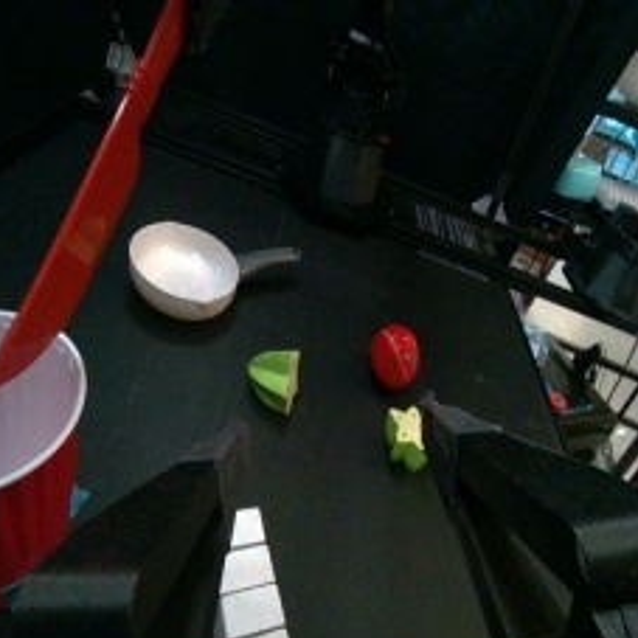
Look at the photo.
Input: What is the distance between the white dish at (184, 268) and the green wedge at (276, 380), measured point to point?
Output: 19.3 cm or so.
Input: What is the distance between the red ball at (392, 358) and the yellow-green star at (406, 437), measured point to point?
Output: 8.1 cm or so.
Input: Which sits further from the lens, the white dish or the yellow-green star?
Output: the white dish
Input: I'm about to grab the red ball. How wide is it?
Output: Something like 5.0 cm.
